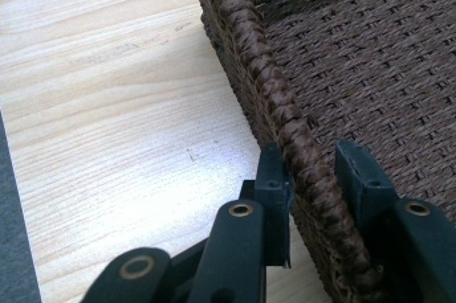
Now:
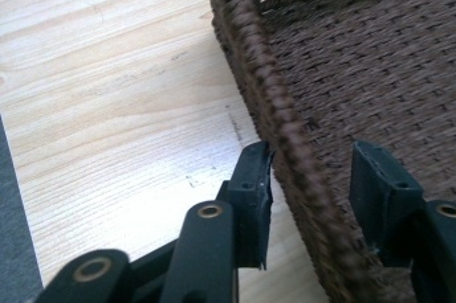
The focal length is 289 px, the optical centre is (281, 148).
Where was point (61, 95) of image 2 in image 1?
[58, 61]
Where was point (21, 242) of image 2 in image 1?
[13, 227]
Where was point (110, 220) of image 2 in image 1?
[105, 191]
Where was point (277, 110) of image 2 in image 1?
moved
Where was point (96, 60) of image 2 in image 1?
[96, 27]
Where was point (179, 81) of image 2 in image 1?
[183, 52]
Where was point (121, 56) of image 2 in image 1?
[123, 24]
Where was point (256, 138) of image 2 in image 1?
hidden
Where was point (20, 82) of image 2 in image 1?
[15, 46]
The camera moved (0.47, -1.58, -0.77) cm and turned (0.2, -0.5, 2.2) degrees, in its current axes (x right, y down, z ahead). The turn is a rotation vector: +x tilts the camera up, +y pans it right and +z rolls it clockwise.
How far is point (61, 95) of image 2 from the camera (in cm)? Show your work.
Same point in image 1: (58, 61)
Lens distortion: small
With the camera's turn undone = (58, 61) rotated by (-0.2, 0.5, -2.2) degrees = (59, 71)
Disparity in y = 71 - 95 = -24 px
Pixels from centre = 71 - 148 = -77 px
Depth = (focal length * move down - pixels from centre * move ahead) / disparity = (289 * (-1.58) - (-77) * (-0.77)) / (-24) = (-456.62 - 59.29) / (-24) = -515.91 / (-24) = 21.5 cm
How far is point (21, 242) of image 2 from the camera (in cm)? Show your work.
Same point in image 1: (13, 227)
Lens distortion: small
With the camera's turn undone = (13, 227) rotated by (-0.2, 0.5, -2.2) degrees = (21, 238)
Disparity in y = 238 - 242 = -4 px, too small to triangulate
Depth: about 78.2 cm
